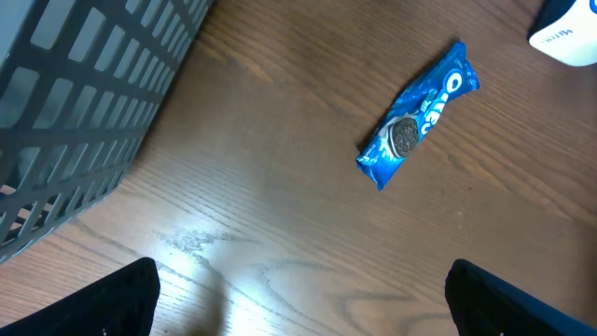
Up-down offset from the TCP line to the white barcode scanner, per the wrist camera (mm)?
Up by 62 mm
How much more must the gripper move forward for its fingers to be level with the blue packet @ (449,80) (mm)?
~279 mm
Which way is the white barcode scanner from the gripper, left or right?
Right
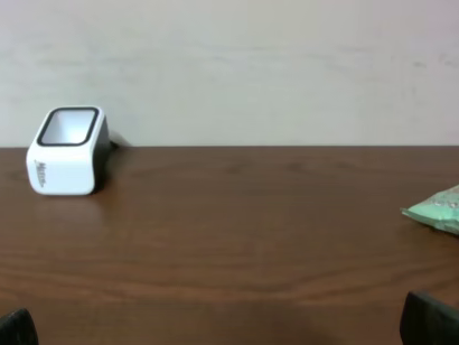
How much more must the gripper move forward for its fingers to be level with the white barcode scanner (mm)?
~364 mm
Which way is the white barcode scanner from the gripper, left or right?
Left
